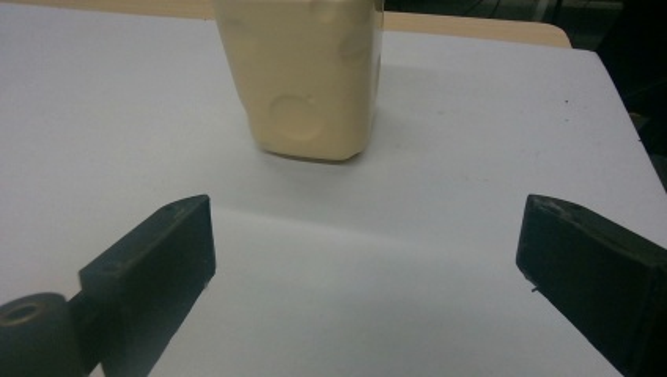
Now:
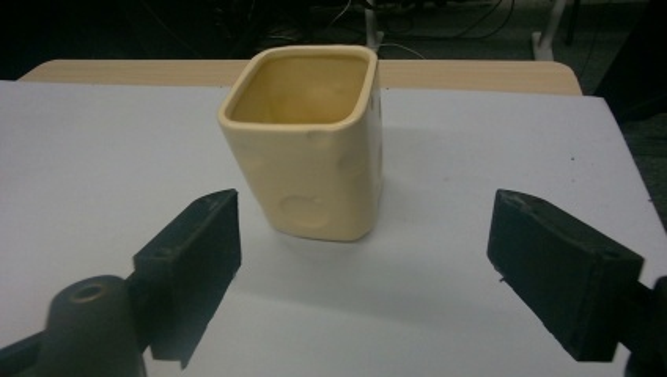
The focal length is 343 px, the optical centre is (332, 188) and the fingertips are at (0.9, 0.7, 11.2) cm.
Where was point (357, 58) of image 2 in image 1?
out of view
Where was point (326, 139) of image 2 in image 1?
[330, 10]
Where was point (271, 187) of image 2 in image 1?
[261, 84]
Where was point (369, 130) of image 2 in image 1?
[373, 26]
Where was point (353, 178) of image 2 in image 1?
[352, 74]
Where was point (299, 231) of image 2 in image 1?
[285, 147]
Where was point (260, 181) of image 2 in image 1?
[249, 74]
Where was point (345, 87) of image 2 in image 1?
out of view
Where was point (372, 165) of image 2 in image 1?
[371, 73]
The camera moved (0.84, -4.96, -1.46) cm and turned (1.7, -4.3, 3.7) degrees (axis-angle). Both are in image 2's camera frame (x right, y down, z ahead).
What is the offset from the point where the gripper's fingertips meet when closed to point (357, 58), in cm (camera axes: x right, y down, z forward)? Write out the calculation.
Match in image 1: out of view, so can't triangulate
Depth: about 21.0 cm
Right of the camera = (x - centre x) * depth / focal length = (357 - 332) * 21.0 / 343 = 1.5 cm
Down from the camera = (y - centre y) * depth / focal length = (58 - 188) * 21.0 / 343 = -8.0 cm
From the fingertips = (right, down, depth) - fingertips = (1.5, -8.0, 21.0) - (0.9, 0.7, 11.2) = (0.6, -8.7, 9.8) cm
If I closed now, would that point be between the fingertips? no
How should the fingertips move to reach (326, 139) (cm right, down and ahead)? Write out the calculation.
Match in image 1: (330, 10)
Lens distortion: small
Corrected for the turn = (330, 10) rotated by (-1.7, 4.3, -3.7) degrees = (345, 22)
Shift in y = 22 - 139 = -117 px
Pixels from centre = 22 - 188 = -166 px
Depth = (focal length * move down - pixels from centre * move ahead) / shift = (343 * (-4.96) - (-166) * (-1.46)) / (-117) = (-1701.28 - 242.36) / (-117) = -1943.64 / (-117) = 16.6 cm
Right of the camera = (x - centre x) * depth / focal length = (326 - 332) * 16.6 / 343 = -0.3 cm
Down from the camera = (y - centre y) * depth / focal length = (139 - 188) * 16.6 / 343 = -2.4 cm
From the fingertips = (right, down, depth) - fingertips = (-0.3, -2.4, 16.6) - (0.9, 0.7, 11.2) = (-1.2, -3.1, 5.4) cm
If I closed now, would that point be between the fingertips? no
